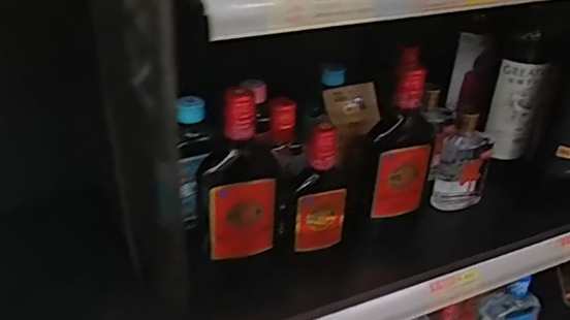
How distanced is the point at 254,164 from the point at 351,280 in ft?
0.63

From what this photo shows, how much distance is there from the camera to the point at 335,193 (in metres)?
0.59

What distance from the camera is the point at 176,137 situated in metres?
0.61

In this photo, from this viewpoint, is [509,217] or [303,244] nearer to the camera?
[303,244]

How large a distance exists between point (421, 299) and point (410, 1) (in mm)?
314

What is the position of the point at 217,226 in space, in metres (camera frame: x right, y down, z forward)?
(-0.063, 0.062, 0.549)

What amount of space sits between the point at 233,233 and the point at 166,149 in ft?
0.43

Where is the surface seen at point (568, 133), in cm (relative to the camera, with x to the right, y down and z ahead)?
(36.0, -3.3, 74.4)

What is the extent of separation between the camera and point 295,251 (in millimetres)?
614

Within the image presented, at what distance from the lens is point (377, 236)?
0.65 m

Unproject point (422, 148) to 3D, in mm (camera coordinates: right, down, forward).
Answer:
(144, -12, 613)

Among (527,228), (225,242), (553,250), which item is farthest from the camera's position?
(527,228)

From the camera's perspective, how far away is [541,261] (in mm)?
671

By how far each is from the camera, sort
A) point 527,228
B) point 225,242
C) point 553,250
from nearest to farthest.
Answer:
point 225,242
point 553,250
point 527,228

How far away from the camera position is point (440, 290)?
0.60 m

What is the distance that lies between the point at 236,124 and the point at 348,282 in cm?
23.7

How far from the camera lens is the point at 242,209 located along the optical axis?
543 millimetres

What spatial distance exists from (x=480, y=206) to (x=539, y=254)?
93 millimetres

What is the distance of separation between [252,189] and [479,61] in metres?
0.42

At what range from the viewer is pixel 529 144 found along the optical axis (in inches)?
29.74

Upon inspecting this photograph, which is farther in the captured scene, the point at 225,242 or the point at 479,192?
the point at 479,192

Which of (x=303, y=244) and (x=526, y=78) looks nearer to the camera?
(x=303, y=244)

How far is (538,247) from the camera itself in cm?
66.8
